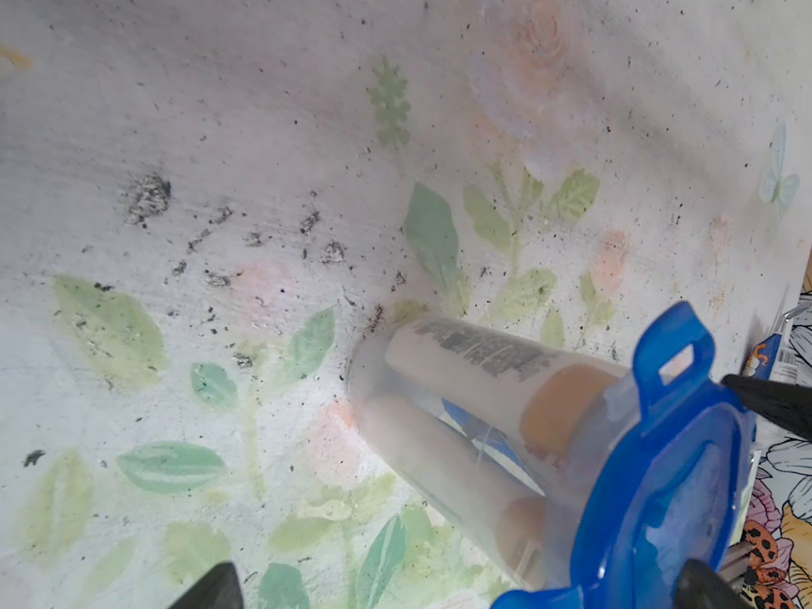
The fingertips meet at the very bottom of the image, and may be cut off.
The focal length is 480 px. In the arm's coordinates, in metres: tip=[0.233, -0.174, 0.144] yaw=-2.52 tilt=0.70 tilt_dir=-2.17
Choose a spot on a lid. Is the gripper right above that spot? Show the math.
Lid: pixel (660, 510)
Where the gripper would land: (261, 383)
Gap right in the picture ≈ 0.066 m
Gap up in the picture ≈ -0.009 m
Picture right, in the arm's axes = (cos(yaw), sin(yaw)) = (cos(-2.52), sin(-2.52)) = (-0.813, -0.582)
Picture up, in the arm's axes = (-sin(yaw), cos(yaw)) = (0.582, -0.813)
Move = gap right · picture right + gap up · picture up = 0.066 · (-0.813, -0.582) + (-0.009) · (0.582, -0.813) = (-0.059, -0.031) m
New position = tip + move = (0.233, -0.174) + (-0.059, -0.031) = (0.174, -0.205) m
Distance to move = √((-0.059)² + (-0.031)²) = 0.067 m
Lined up (within 0.02 m)? 0.067 ≥ 0.02, so no
